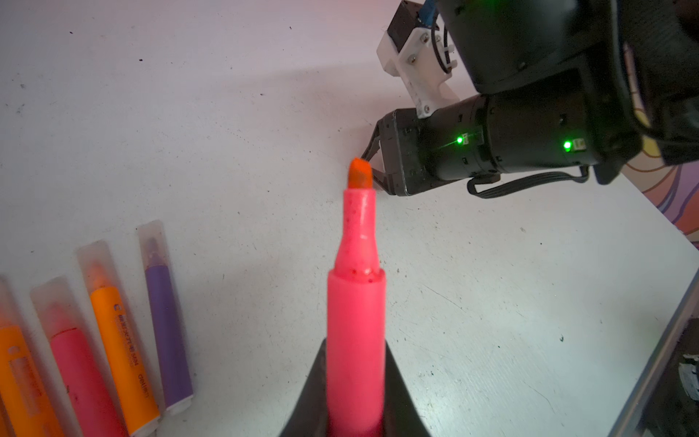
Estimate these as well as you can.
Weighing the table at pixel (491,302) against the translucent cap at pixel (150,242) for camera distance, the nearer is the translucent cap.
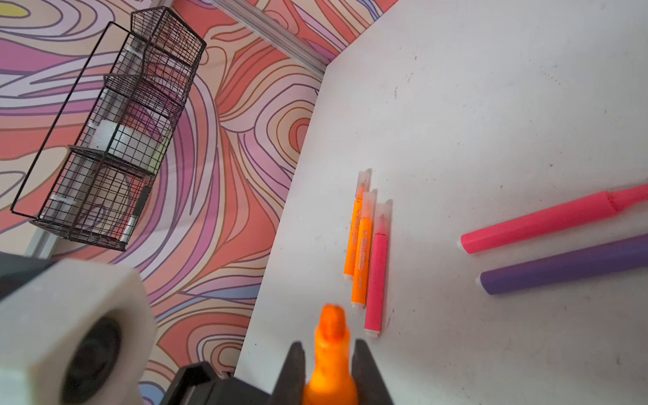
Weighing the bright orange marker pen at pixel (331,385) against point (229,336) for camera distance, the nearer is the bright orange marker pen at pixel (331,385).
